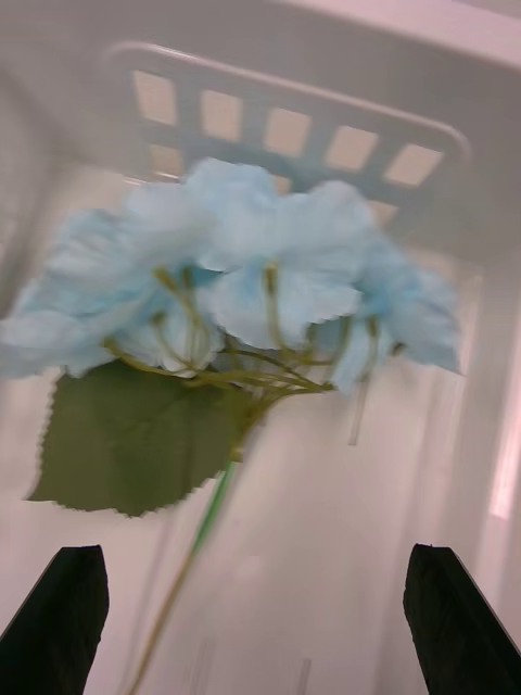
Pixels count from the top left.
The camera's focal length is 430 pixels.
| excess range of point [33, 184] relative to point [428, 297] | 3.4 cm |
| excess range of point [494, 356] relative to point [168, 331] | 3.3 cm |
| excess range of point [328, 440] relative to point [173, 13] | 8.9 cm |
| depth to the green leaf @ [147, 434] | 20.1 cm |
